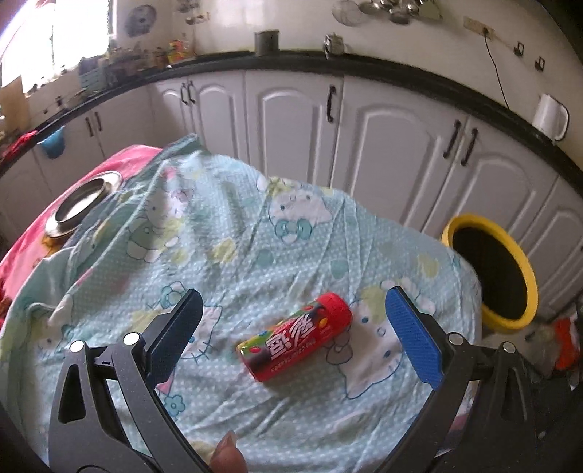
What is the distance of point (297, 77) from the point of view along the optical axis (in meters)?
0.627

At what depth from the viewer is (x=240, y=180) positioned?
32.0cm

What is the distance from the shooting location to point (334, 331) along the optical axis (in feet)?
0.522

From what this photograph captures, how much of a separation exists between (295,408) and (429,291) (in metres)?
0.178

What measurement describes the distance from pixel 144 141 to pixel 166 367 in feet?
5.146

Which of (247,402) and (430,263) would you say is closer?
(247,402)

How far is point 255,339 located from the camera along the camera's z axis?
151 mm

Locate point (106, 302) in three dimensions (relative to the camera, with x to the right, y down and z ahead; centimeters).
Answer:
(-19.9, 7.7, 17.2)

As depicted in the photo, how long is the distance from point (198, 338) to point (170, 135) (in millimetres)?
1419

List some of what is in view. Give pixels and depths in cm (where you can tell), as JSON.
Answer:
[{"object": "cartoon-print sheet", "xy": [237, 237], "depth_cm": 24.8}, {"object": "white cabinets", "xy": [383, 138], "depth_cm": 62.3}, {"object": "pink cloth", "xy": [26, 237]}]

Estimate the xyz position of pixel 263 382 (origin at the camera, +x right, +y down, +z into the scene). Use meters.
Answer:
(-0.021, 0.116, 0.142)

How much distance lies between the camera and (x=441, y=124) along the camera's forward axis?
1.594ft

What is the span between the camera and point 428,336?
0.069 m

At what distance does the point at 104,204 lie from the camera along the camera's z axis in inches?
10.25

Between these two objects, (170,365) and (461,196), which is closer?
(170,365)

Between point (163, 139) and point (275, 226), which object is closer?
point (275, 226)

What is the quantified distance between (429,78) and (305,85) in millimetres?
684

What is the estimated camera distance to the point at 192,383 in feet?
0.445
